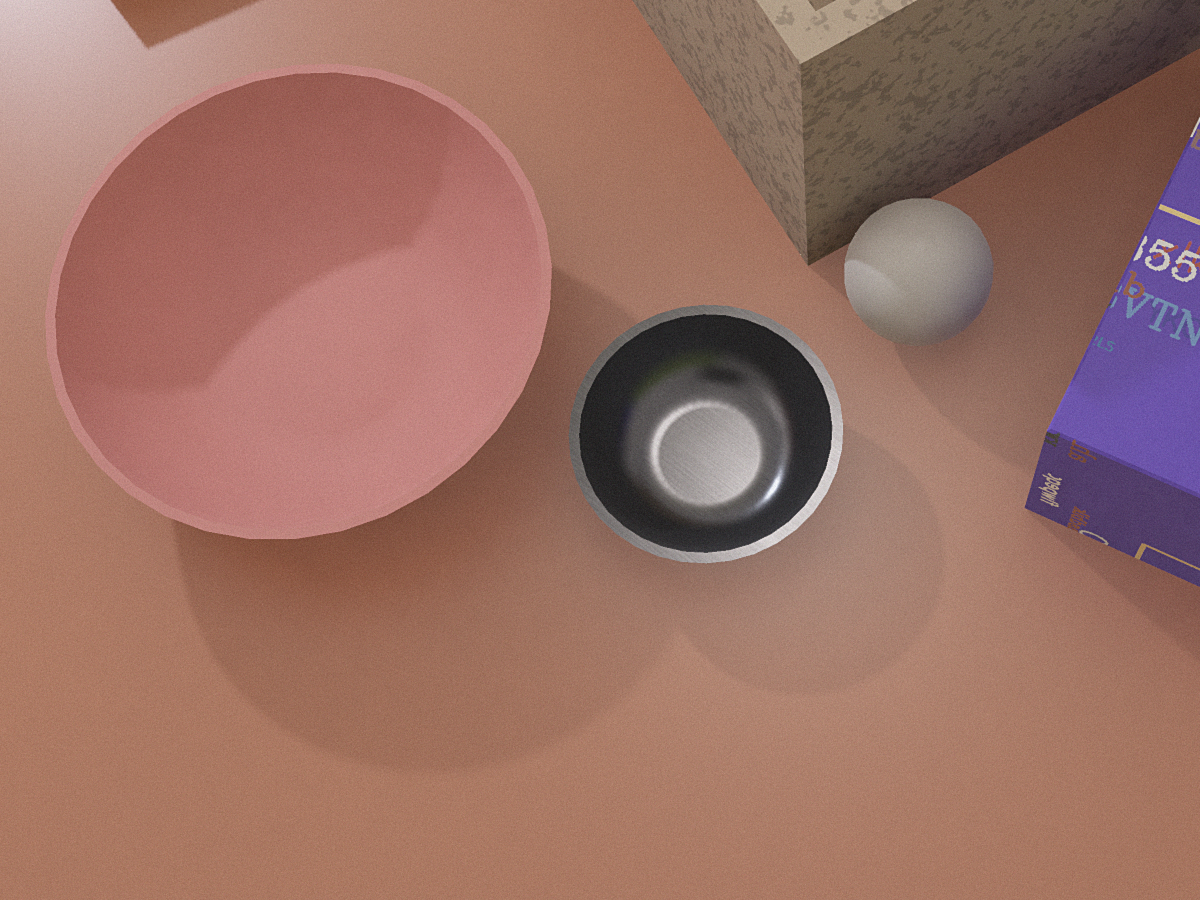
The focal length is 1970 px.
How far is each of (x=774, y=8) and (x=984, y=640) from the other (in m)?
0.187

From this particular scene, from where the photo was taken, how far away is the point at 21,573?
59.5 centimetres

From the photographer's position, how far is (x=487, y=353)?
586 mm

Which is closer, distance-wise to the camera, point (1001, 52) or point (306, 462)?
point (1001, 52)

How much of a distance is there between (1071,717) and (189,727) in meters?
0.252

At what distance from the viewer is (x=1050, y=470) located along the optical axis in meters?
0.528

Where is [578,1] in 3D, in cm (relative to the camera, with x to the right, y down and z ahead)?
(-0.7, -14.6, 63.9)

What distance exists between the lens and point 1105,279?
58.6cm

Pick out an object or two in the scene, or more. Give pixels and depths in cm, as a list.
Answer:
- bowl (705,433): 58.0 cm

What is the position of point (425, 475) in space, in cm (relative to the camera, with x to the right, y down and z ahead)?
(-5.0, 0.7, 56.3)

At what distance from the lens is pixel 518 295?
580 millimetres

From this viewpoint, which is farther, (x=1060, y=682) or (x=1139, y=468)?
(x=1060, y=682)

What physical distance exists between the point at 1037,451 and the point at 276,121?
0.821 feet

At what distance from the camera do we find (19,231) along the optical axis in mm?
634

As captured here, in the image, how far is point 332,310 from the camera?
608mm

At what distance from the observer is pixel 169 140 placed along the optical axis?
23.45 inches

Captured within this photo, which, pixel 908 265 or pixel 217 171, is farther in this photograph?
pixel 217 171

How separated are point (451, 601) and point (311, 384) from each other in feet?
0.268
